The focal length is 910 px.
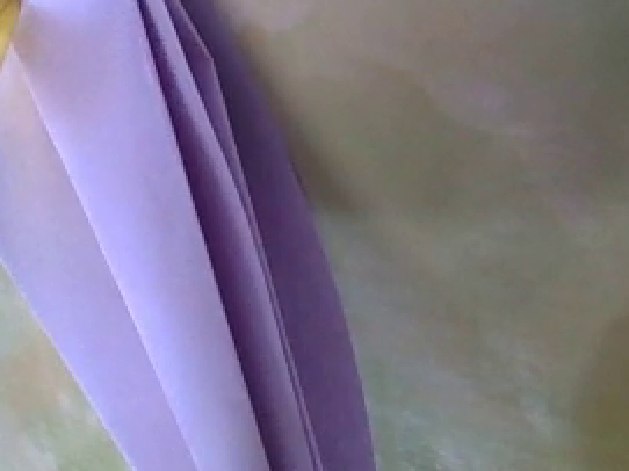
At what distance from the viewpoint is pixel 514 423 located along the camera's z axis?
0.085 metres

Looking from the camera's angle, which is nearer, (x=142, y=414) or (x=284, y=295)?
(x=284, y=295)

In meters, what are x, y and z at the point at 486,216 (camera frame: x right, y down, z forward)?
(0.015, -0.002, 0.078)

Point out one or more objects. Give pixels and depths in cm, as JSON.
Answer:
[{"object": "stacked paper layers", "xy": [126, 133], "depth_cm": 10.4}]

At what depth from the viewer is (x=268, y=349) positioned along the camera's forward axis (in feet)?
0.319

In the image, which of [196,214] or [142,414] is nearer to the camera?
[196,214]

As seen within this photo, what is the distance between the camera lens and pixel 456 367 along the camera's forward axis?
8.8 cm

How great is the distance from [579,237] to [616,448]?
19 mm

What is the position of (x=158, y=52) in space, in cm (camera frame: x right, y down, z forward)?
(-1.7, -2.0, 9.6)

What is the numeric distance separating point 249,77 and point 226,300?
0.081ft

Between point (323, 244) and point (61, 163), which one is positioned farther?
point (61, 163)

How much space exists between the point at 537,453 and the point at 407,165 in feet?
0.095

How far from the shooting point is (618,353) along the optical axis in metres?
0.073

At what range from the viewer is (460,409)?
9.0 cm

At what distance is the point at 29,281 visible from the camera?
0.522 ft

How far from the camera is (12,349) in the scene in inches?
7.44

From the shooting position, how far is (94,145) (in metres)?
0.111
